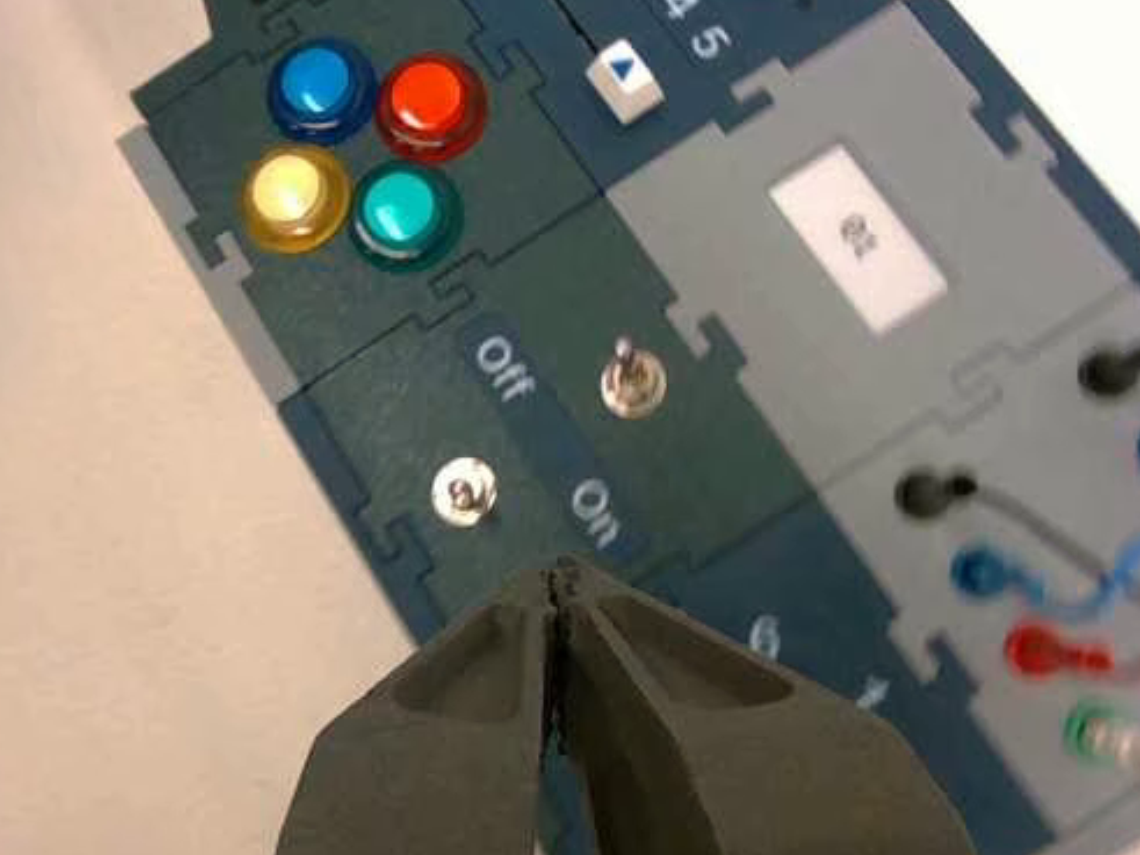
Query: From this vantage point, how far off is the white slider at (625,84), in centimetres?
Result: About 26.8 centimetres from the camera.
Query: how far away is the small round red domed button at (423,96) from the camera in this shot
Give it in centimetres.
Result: I'd estimate 28.2 centimetres.
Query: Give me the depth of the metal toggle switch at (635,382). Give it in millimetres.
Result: Somewhere near 268 millimetres.
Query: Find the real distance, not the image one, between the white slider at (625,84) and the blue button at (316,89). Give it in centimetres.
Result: Estimated: 8.9 centimetres.
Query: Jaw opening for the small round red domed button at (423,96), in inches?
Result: 1.2 inches or so.
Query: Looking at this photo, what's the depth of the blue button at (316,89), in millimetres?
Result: It's about 287 millimetres away.
